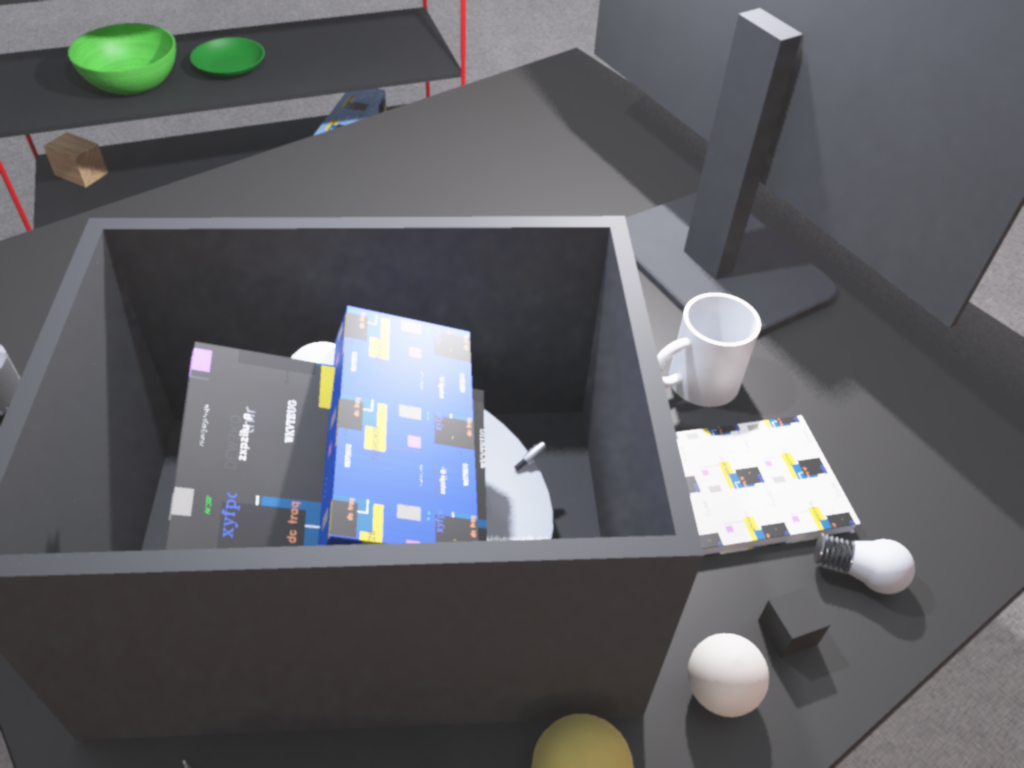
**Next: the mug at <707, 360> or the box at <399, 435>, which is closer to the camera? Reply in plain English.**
The box, it seems.

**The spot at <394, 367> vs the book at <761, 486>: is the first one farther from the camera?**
No

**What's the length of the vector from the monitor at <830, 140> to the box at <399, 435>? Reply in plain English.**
The distance is about 488 mm.

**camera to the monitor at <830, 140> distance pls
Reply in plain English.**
Close to 785 mm.

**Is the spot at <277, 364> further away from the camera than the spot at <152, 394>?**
No

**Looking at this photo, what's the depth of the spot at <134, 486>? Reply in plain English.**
It's 702 mm away.

